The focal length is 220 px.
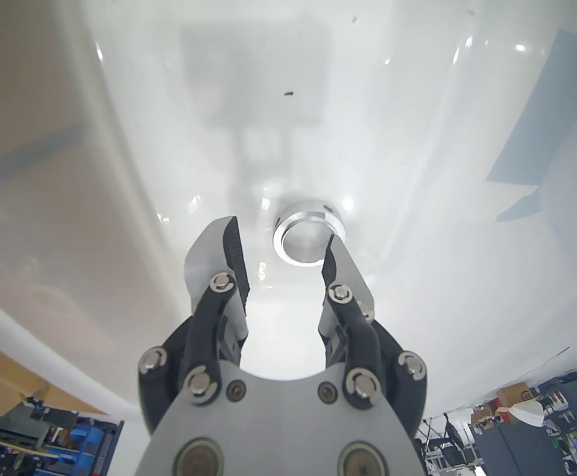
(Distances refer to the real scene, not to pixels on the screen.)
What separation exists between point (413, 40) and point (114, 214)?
18.1 centimetres

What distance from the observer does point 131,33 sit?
0.284ft

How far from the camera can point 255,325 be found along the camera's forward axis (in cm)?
23.7

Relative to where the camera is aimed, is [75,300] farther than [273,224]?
No

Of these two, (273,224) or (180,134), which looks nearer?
(180,134)

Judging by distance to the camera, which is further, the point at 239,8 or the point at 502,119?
the point at 502,119

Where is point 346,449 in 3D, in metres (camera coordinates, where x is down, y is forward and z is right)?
(0.050, 0.048, 0.016)

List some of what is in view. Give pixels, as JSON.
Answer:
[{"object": "metal ring", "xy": [309, 236]}]

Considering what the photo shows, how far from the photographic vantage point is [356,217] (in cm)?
15.1

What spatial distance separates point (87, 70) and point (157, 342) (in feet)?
0.610

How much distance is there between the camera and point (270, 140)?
0.387 feet

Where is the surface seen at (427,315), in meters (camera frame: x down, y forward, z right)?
(0.086, 0.243, 0.169)

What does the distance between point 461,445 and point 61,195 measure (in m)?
4.707

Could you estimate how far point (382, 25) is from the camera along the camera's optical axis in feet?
0.288

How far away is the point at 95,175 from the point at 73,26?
6.7 centimetres

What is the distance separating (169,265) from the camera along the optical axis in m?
0.173

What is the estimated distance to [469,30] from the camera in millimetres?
87

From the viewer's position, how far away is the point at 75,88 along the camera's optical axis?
0.093 meters
